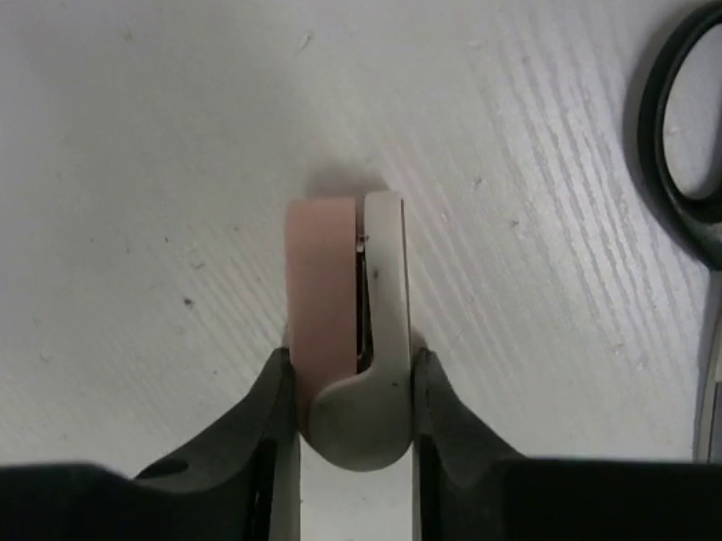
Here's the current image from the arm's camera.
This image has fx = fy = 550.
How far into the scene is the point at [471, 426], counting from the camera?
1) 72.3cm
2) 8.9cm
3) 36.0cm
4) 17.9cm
2
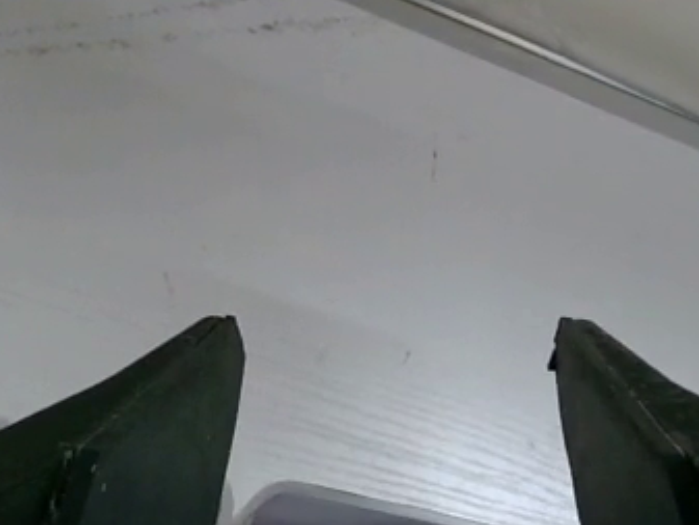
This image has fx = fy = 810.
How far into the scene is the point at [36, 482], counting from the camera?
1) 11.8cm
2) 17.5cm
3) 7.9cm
3
